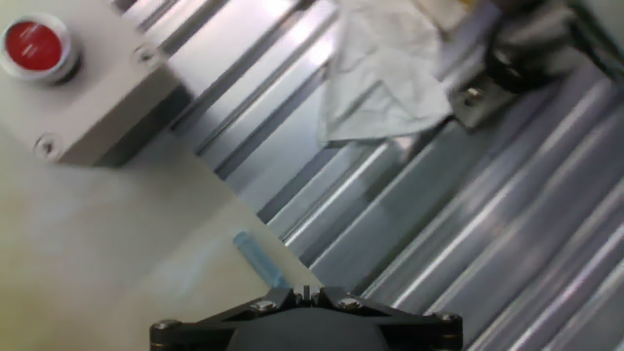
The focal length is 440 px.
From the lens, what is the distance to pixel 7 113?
0.196 meters

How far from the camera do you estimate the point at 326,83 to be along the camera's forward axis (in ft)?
0.958

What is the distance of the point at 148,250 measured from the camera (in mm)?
280

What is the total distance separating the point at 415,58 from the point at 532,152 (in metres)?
0.106

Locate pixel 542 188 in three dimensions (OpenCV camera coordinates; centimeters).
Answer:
(15.7, 1.2, 30.6)

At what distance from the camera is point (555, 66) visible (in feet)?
0.830

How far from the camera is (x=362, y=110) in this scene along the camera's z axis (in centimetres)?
29.2

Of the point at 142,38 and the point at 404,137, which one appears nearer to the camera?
the point at 142,38

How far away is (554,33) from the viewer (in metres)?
0.237

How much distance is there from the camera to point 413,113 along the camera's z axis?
289mm

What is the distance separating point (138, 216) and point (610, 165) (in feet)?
1.058

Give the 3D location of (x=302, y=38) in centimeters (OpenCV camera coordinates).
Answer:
(-0.8, -8.9, 29.4)

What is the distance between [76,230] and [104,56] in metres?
0.128

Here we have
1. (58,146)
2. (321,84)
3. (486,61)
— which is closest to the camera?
(58,146)

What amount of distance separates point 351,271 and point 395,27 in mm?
160

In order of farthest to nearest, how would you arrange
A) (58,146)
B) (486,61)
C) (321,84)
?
(321,84) > (486,61) > (58,146)

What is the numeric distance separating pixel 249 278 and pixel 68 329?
114 mm

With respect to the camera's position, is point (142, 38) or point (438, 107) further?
point (438, 107)

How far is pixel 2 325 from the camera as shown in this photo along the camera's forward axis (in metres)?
0.270

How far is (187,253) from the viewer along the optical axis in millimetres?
282

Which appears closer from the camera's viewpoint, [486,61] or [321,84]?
[486,61]

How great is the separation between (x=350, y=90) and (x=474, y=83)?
0.081 meters

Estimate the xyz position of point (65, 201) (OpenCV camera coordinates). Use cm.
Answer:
(-15.5, 1.8, 27.6)
